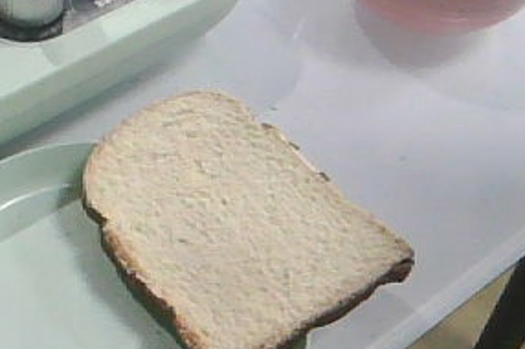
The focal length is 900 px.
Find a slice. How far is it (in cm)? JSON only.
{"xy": [224, 225], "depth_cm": 40.5}
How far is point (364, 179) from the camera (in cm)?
47.1
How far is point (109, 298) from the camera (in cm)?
41.9
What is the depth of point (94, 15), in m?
0.439
